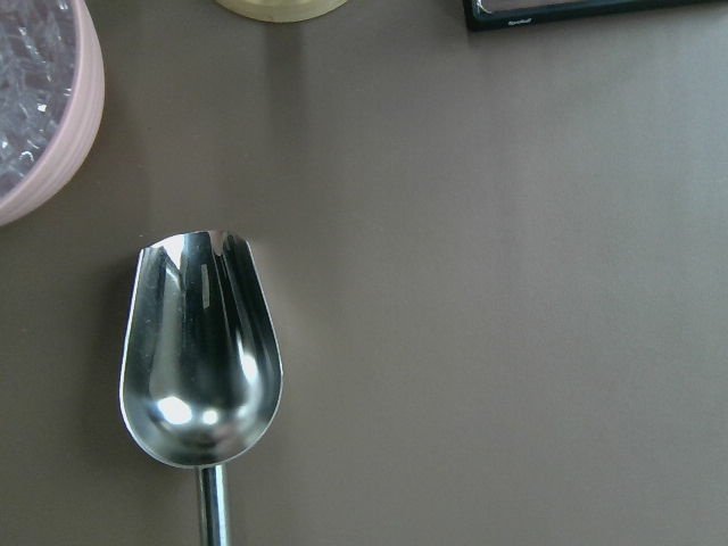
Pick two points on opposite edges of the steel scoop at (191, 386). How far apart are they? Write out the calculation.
True span ≈ 9.7 cm
Opposite edges: (119, 380), (280, 394)
Span in pixels = sqrt((280 - 119)^2 + (394 - 380)^2) = 162 px
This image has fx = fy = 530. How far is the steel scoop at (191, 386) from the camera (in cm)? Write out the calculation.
Depth = focal length * true span / span in pixels = 530 * 9.7 / 162 = 31.7 cm
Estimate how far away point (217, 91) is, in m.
0.36
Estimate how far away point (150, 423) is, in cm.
31.5
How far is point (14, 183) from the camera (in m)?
0.28
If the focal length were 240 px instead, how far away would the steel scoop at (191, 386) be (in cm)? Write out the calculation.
Depth = focal length * true span / span in pixels = 240 * 9.7 / 162 = 14.4 cm
